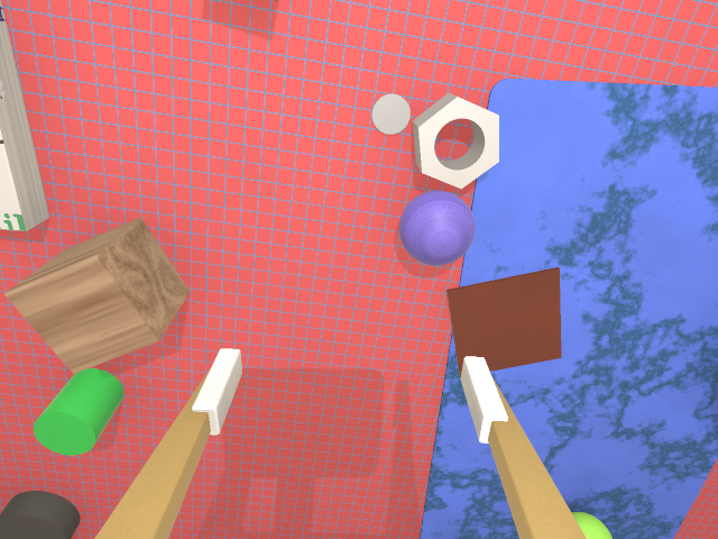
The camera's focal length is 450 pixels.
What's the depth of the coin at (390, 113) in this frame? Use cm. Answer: roughly 23.3 cm
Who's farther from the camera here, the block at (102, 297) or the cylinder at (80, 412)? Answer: the cylinder
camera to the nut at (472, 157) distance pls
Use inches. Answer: roughly 9.1 in
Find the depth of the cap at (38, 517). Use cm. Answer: roughly 33.4 cm
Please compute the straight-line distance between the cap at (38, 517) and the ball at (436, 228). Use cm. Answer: roughly 35.8 cm
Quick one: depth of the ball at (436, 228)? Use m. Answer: roughly 0.222 m
